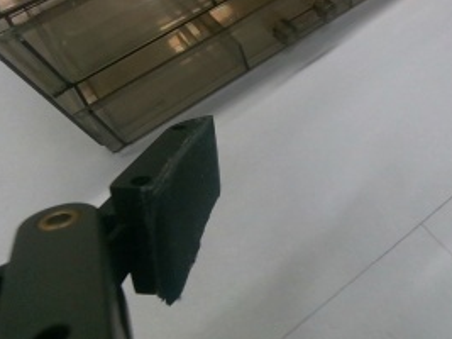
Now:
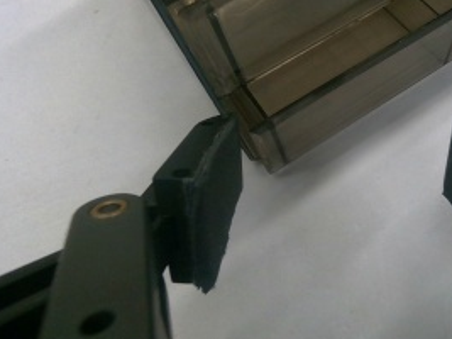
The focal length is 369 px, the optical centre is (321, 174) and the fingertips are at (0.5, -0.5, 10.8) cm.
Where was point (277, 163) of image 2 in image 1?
[115, 143]
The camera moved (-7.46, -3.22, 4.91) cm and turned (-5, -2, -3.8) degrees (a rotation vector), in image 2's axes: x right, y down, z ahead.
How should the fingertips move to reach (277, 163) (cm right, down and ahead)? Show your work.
Same point in image 1: (115, 143)
Lens distortion: small
Corrected for the turn = (115, 143) rotated by (5, 2, 3.8) degrees = (133, 98)
Disparity in x = 133 - 277 = -144 px
Pixels from centre = 133 - 321 = -188 px
Depth = (focal length · move right - pixels from centre · move ahead) / disparity = (369 · (-7.46) - (-188) · 4.91) / (-144) = (-2752.74 - (-923.08)) / (-144) = -1829.66 / (-144) = 12.7 cm
Right of the camera = (x - centre x) · depth / focal length = (277 - 321) · 12.7 / 369 = -1.5 cm
Down from the camera = (y - centre y) · depth / focal length = (163 - 174) · 12.7 / 369 = -0.4 cm
Offset = (right, down, depth) - fingertips = (-1.5, -0.4, 12.7) - (0.5, -0.5, 10.8) = (-2.0, 0.1, 1.9) cm
Would closing now pinch that exact spot? no
